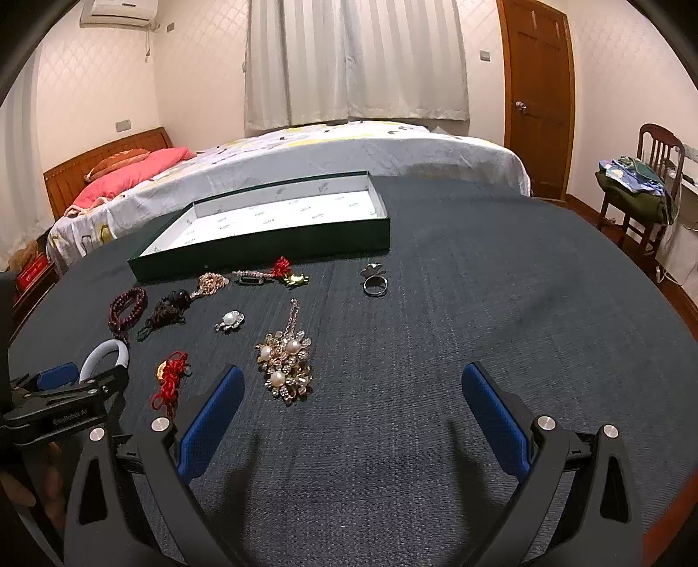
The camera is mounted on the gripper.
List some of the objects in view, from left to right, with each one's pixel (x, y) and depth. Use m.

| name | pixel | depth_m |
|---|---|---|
| red string pendant | [174, 367] | 0.153 |
| pearl flower brooch | [232, 320] | 0.194 |
| red flower hair clip | [281, 272] | 0.236 |
| pearl flower brooch | [283, 356] | 0.153 |

